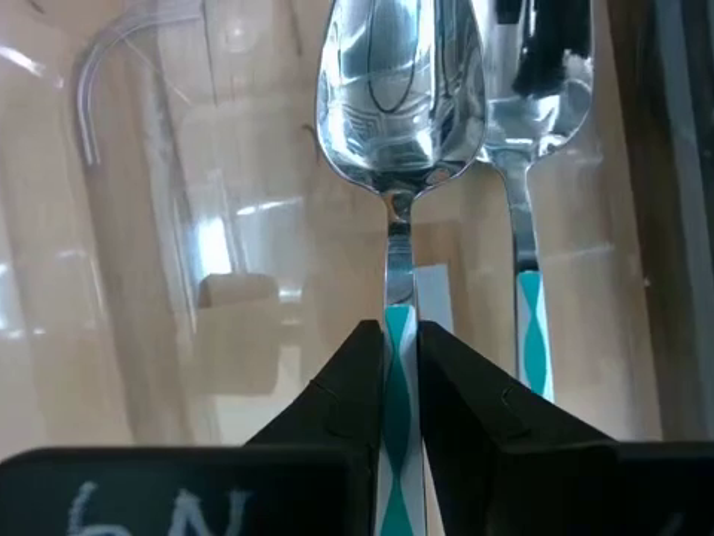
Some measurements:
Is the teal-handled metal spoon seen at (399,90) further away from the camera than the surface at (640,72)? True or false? false
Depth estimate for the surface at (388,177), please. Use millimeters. Its depth is about 104 mm.
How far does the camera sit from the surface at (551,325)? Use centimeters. That's 14.3 cm.
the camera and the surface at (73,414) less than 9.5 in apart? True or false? true
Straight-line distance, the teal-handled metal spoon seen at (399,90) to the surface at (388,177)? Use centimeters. About 1.9 cm.
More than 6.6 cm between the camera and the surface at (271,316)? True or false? true
